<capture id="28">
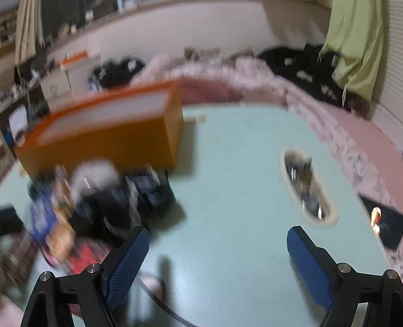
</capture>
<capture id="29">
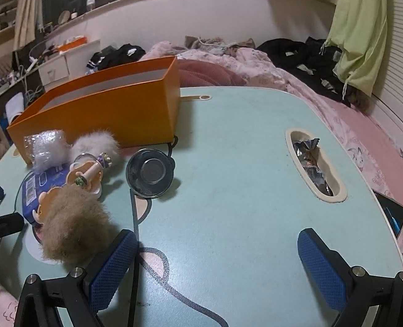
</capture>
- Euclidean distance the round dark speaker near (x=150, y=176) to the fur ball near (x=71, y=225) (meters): 0.07
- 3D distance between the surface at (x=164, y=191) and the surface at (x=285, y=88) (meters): 0.63
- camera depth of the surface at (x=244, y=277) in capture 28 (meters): 0.11
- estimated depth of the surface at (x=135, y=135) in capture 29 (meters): 0.18
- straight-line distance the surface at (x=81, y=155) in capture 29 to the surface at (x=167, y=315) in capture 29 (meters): 0.14
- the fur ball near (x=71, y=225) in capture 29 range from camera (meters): 0.08
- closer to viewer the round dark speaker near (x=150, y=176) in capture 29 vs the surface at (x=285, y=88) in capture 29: round dark speaker near (x=150, y=176) in capture 29
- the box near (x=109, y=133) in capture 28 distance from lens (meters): 0.17
